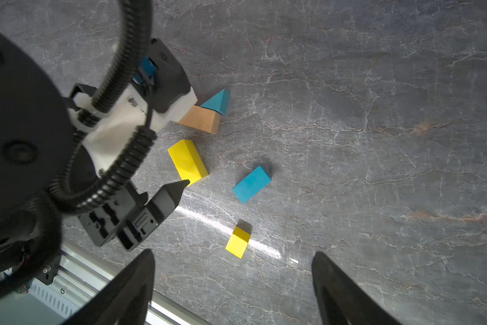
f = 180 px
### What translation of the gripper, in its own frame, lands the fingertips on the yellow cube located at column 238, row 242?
0.9 centimetres to the right, 12.5 centimetres down and 11.7 centimetres forward.

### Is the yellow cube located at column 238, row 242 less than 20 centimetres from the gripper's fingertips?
Yes.

